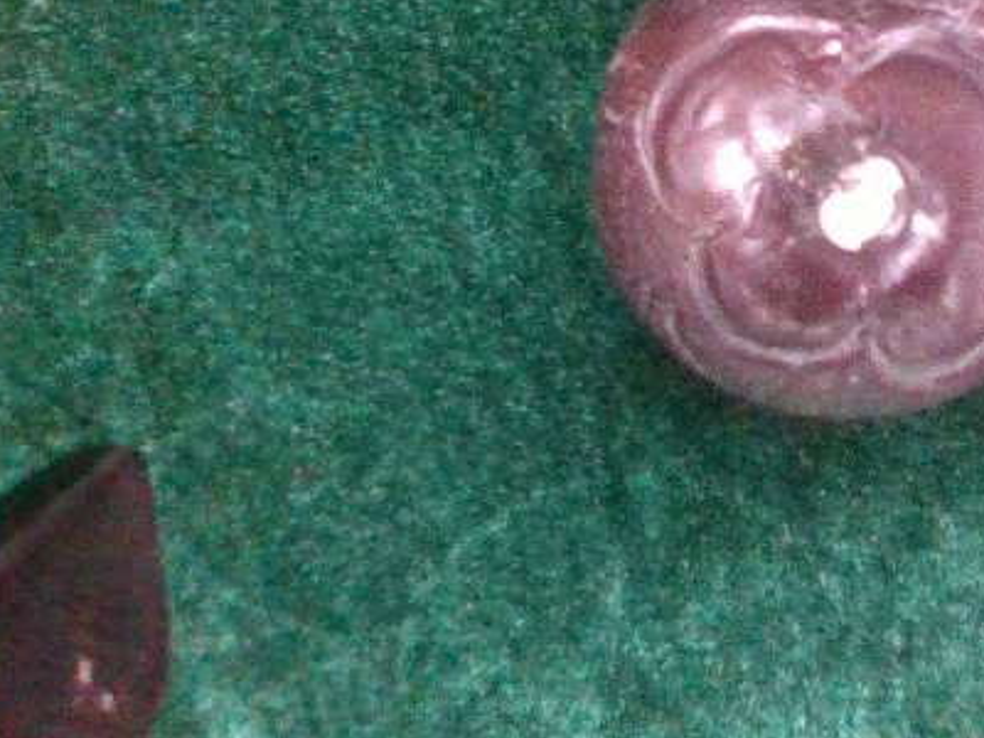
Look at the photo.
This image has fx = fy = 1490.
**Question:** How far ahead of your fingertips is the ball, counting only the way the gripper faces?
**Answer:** 1.5 inches

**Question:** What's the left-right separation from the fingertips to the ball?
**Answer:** right: 0.5 inches

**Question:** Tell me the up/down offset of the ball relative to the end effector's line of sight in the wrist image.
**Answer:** up: 0.7 inches

